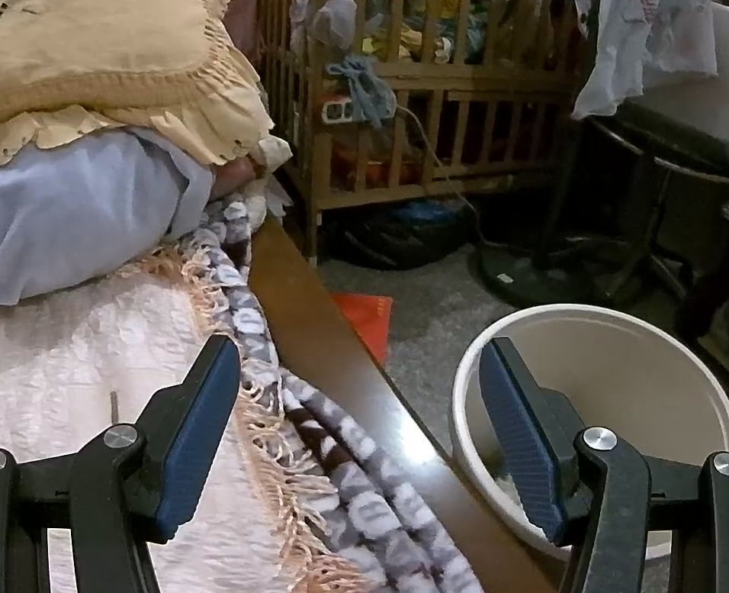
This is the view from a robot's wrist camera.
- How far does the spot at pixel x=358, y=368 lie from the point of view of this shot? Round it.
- That's 37 centimeters.
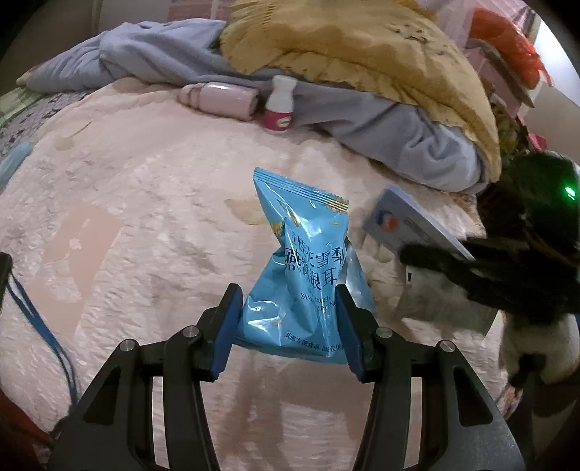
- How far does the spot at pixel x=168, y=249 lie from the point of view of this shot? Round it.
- That's 20 centimeters.
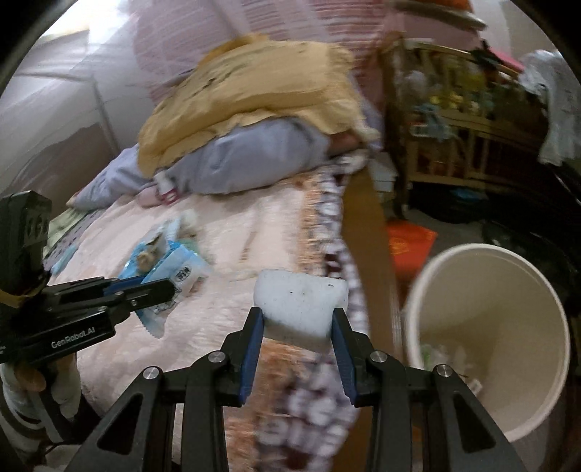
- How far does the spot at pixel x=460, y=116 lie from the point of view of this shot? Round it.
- That's 57 centimeters.
